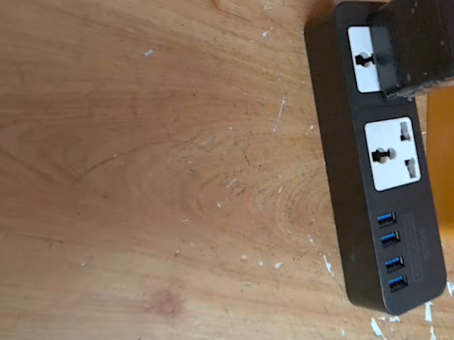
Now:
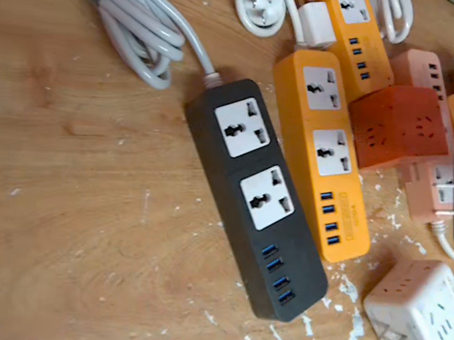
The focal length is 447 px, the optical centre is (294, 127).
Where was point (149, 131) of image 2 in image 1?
[295, 31]
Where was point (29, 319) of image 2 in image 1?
[140, 203]
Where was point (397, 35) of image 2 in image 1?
out of view
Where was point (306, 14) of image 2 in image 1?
out of view
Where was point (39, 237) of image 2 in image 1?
[165, 112]
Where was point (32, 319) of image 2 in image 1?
[142, 204]
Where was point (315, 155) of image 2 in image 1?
out of view
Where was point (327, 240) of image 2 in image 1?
out of view
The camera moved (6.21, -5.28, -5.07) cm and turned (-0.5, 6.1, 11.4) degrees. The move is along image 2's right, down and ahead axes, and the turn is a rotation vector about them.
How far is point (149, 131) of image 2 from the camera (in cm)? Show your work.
In image 1: (295, 31)
Lens distortion: small, but non-square pixels can throw off triangulation
Depth ≈ 30.4 cm
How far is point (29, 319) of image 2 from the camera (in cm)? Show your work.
In image 1: (140, 203)
Lens distortion: small, but non-square pixels can throw off triangulation
Depth ≈ 24.4 cm
